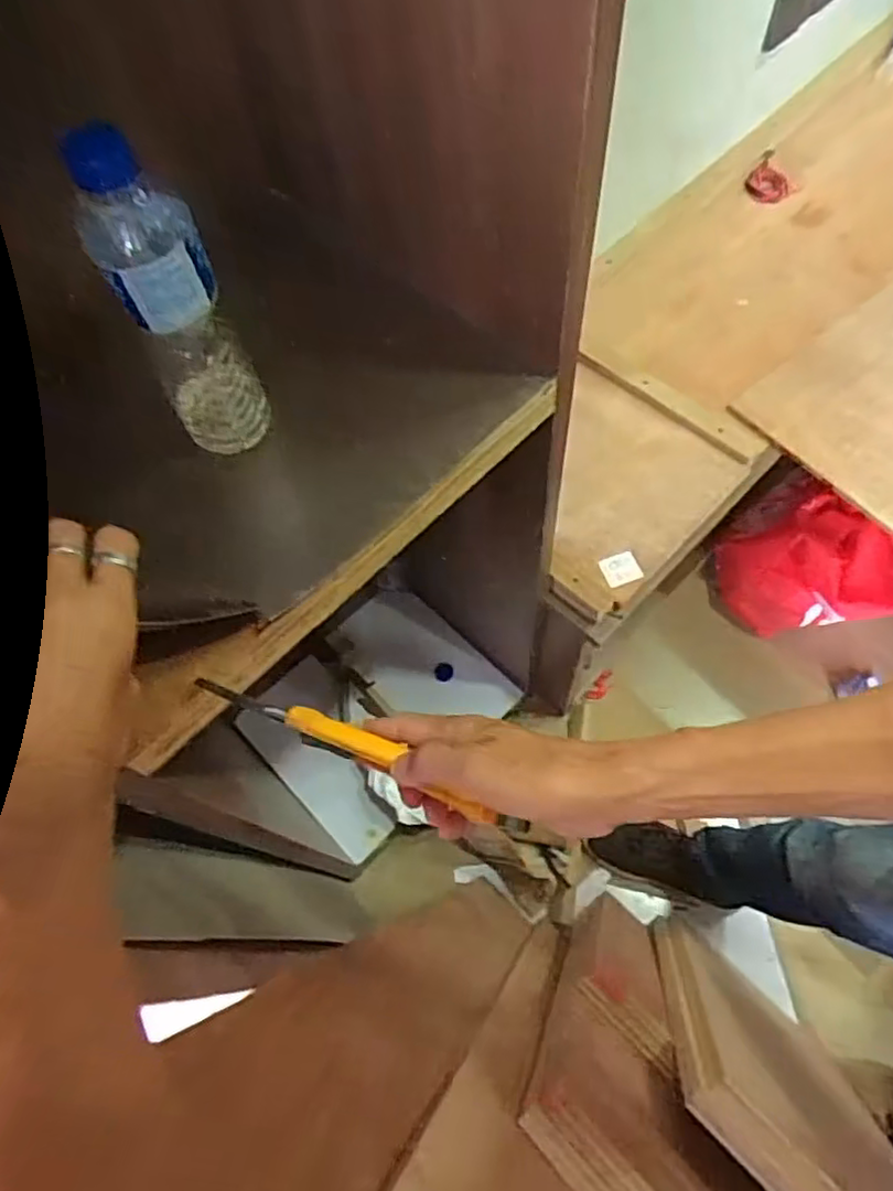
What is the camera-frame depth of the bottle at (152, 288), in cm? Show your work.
Edge pixels: (75, 127), (257, 446)
Physical size across the line of sight ≈ 22.3 cm
Size in pixels = √((257 − 75)² + (446 − 127)²) = 367 px
Focal length ≈ 700 px
Distance from the camera = focal length × physical size ÷ size in pixels = 700 × 22.3 ÷ 367 = 42.5 cm
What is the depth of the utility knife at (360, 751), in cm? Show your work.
Edge pixels: (200, 678), (497, 825)
Physical size across the line of sight ≈ 19.6 cm
Size in pixels = √((497 − 200)² + (825 − 678)²) = 331 px
Distance from the camera = focal length × physical size ÷ size in pixels = 700 × 19.6 ÷ 331 = 41.5 cm
